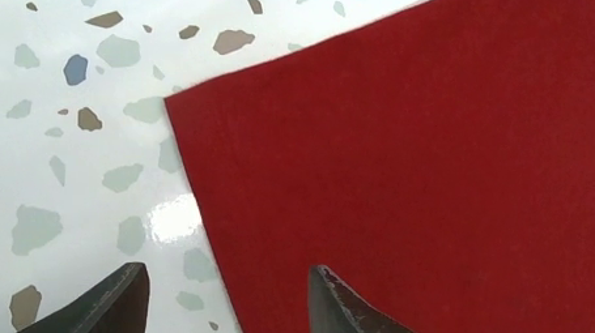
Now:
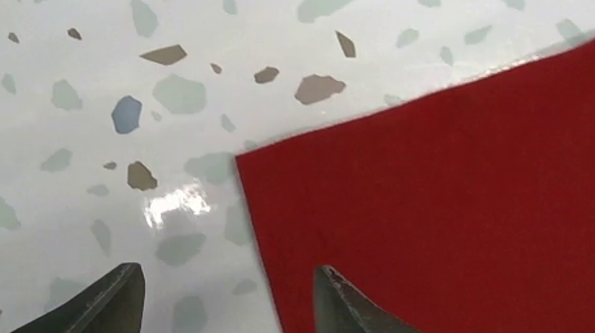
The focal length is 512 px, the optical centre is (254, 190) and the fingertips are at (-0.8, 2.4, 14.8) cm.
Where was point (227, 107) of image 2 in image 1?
[157, 59]
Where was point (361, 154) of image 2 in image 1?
[269, 92]
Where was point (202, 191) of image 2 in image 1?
[138, 129]
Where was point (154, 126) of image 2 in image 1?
[98, 77]
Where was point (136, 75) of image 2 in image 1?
[82, 37]
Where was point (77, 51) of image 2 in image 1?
[34, 20]
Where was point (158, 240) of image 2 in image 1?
[104, 171]
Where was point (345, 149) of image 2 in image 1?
[256, 89]
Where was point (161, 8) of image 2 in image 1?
out of view
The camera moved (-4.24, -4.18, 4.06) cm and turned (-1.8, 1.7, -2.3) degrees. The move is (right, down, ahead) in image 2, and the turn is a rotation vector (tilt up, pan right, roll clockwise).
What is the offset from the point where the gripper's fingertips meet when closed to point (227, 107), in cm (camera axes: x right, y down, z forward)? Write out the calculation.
Same point in image 1: (157, 59)
Lens distortion: small
With the camera's turn undone = (157, 59) rotated by (1.8, -1.7, 2.3) degrees = (146, 37)
Disparity in x = 146 − 227 = -81 px
Pixels from centre = 146 − 254 = -108 px
Depth = (focal length × move right − pixels from centre × move ahead) / disparity = (512 × (-4.24) − (-108) × 4.06) / (-81) = (-2170.88 − (-438.48)) / (-81) = -1732.4 / (-81) = 21.4 cm
Right of the camera = (x − centre x) × depth / focal length = (227 − 254) × 21.4 / 512 = -1.1 cm
Down from the camera = (y − centre y) × depth / focal length = (107 − 190) × 21.4 / 512 = -3.5 cm
From the fingertips = (right, down, depth) − fingertips = (-1.1, -3.5, 21.4) − (-0.8, 2.4, 14.8) = (-0.3, -5.9, 6.6) cm
Would closing now pinch that exact spot? no
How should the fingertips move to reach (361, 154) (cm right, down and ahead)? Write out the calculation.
Same point in image 1: (269, 92)
Lens distortion: small
With the camera's turn undone = (269, 92) rotated by (1.8, -1.7, 2.3) degrees = (258, 76)
Disparity in x = 258 − 361 = -103 px
Pixels from centre = 258 − 254 = 4 px
Depth = (focal length × move right − pixels from centre × move ahead) / disparity = (512 × (-4.24) − 4 × 4.06) / (-103) = (-2170.88 − 16.24) / (-103) = -2187.12 / (-103) = 21.2 cm
Right of the camera = (x − centre x) × depth / focal length = (361 − 254) × 21.2 / 512 = 4.4 cm
Down from the camera = (y − centre y) × depth / focal length = (154 − 190) × 21.2 / 512 = -1.5 cm
From the fingertips = (right, down, depth) − fingertips = (4.4, -1.5, 21.2) − (-0.8, 2.4, 14.8) = (5.2, -3.9, 6.4) cm
Would closing now pinch that exact spot? no
